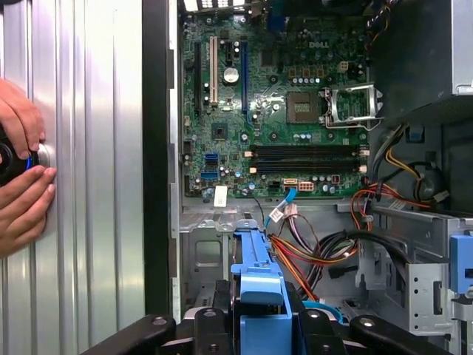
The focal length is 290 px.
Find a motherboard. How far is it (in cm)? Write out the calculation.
Position in the image: (260, 140)
Edges: (273, 195), (275, 31)
Apparent span = sqrt((275 - 273)^2 + (195 - 31)^2) = 164 px
Actual span: about 21.5 cm
Depth = focal length * actual span / apparent span = 290 * 21.5 / 164 = 38.0 cm
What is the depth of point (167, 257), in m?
0.229
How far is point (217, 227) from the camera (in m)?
0.250
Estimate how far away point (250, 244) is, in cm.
19.8
